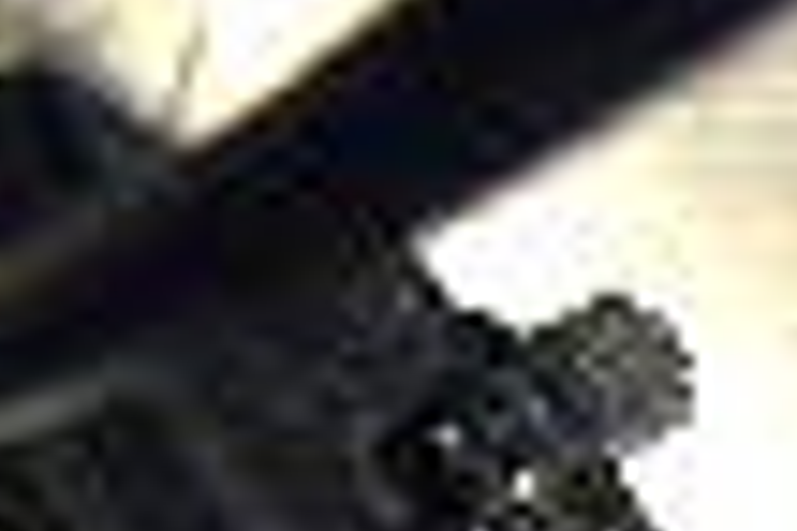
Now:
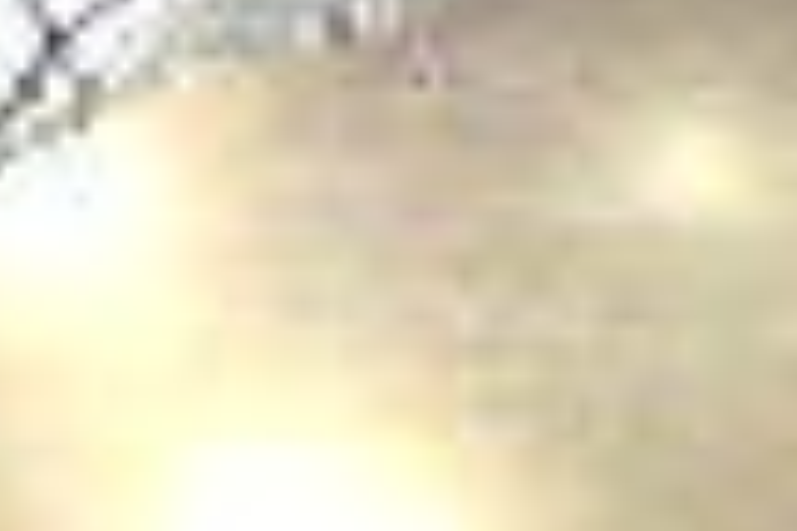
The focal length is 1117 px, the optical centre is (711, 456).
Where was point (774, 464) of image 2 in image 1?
out of view
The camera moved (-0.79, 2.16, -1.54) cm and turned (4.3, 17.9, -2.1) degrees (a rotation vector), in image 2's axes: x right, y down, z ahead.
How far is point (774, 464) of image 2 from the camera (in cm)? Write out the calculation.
Same point in image 1: out of view, so can't triangulate
Depth by eye ~ 23.3 cm
